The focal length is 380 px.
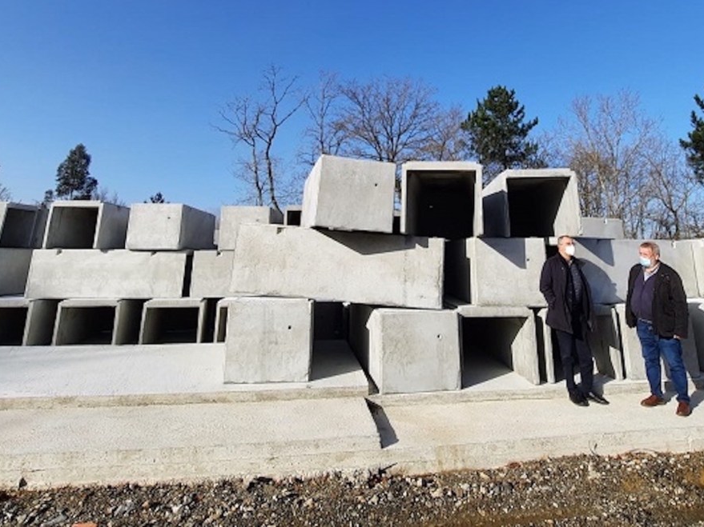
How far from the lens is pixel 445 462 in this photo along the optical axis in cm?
281

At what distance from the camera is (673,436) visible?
313 centimetres

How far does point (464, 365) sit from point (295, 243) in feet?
8.42

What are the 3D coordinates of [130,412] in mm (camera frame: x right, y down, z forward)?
(-1911, 1285, 3183)

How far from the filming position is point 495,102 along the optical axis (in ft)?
66.0

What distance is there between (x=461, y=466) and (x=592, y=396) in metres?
1.78

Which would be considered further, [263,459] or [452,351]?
[452,351]

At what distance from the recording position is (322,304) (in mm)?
6593

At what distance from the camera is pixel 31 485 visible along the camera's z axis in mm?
2419

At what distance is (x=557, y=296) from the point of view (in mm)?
3637

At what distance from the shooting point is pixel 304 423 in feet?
9.98

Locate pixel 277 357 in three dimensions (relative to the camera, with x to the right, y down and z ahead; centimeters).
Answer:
(-75, 95, 375)

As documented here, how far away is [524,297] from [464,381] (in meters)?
1.09

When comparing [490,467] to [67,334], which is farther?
[67,334]

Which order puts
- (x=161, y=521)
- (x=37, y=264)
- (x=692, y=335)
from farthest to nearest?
1. (x=37, y=264)
2. (x=692, y=335)
3. (x=161, y=521)

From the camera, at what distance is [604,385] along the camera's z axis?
3.97 m

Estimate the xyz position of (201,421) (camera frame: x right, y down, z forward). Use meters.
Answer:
(-1.24, 1.30, 3.05)

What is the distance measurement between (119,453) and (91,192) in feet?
139

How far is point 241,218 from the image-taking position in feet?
20.5

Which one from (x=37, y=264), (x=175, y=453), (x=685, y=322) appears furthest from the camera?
(x=37, y=264)

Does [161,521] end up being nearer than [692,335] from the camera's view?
Yes

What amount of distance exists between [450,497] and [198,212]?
5.63 metres

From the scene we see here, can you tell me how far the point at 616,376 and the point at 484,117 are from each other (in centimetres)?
1848
